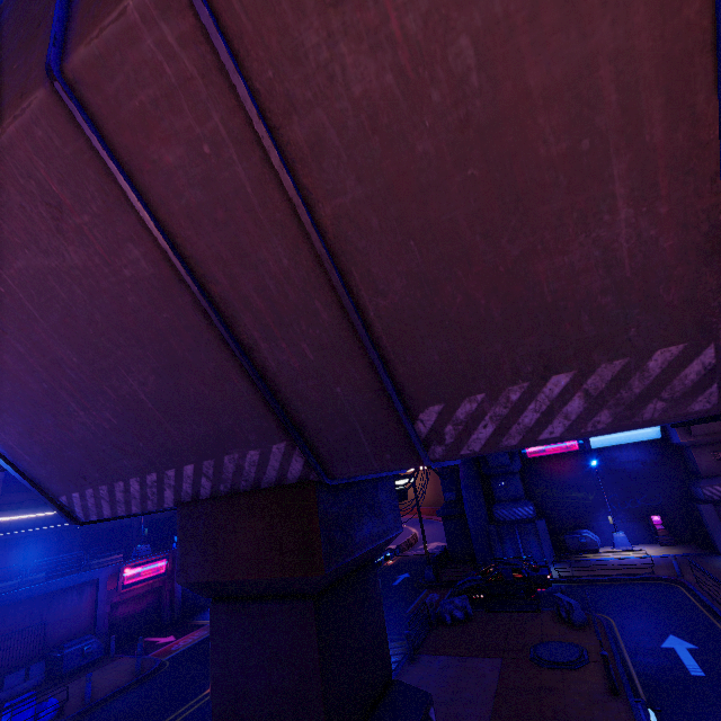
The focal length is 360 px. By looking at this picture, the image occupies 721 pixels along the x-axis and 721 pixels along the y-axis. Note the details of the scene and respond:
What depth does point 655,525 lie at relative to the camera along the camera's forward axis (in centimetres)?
2541

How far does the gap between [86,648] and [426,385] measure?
89.6 feet

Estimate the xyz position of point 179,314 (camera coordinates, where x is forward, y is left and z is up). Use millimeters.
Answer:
(3955, 1984, 501)

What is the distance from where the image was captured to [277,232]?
128 inches

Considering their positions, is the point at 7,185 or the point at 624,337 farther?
the point at 7,185

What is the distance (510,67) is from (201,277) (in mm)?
3103

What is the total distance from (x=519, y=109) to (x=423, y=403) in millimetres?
2640

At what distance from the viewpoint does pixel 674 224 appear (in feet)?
8.58

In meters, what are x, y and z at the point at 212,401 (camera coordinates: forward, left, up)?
(4.55, 1.87, -0.52)

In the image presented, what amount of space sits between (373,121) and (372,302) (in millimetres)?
1431

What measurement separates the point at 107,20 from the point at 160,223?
4.75 feet

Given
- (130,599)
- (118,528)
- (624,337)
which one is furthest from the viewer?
(118,528)

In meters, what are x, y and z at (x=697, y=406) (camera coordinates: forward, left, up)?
(3.27, -3.06, -0.41)

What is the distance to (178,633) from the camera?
23.5 metres

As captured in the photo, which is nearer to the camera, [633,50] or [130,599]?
[633,50]

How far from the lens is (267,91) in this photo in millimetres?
2715

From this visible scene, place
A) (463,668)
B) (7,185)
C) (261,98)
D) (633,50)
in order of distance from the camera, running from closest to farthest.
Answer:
(633,50)
(261,98)
(7,185)
(463,668)

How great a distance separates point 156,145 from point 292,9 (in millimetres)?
1537

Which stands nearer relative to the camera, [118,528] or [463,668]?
[463,668]

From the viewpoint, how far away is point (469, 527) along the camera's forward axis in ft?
90.7

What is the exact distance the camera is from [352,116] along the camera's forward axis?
2.68 m

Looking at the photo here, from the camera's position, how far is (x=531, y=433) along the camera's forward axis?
380cm

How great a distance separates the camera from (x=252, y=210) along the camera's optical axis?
3.20 m
